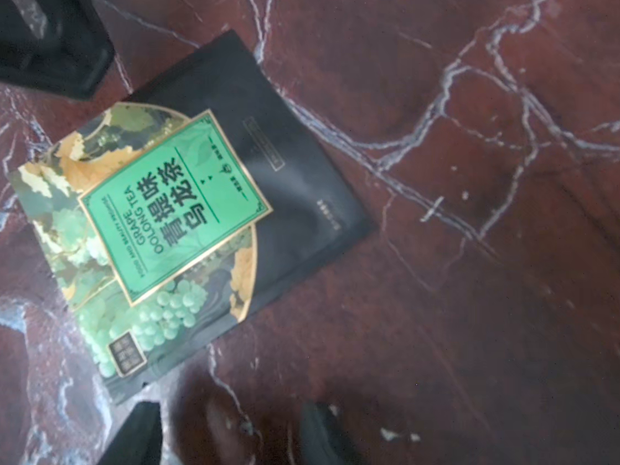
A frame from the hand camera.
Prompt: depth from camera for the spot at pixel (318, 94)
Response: ~12.4 centimetres

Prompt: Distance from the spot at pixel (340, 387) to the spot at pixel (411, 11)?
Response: ~11.3 centimetres

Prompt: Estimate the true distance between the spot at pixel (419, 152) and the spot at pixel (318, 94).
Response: ~3.6 centimetres

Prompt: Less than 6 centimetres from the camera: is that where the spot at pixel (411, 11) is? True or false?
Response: false

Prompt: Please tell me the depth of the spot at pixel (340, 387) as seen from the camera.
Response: ~11.1 centimetres

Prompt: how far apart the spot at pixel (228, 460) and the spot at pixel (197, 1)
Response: ~14.0 centimetres

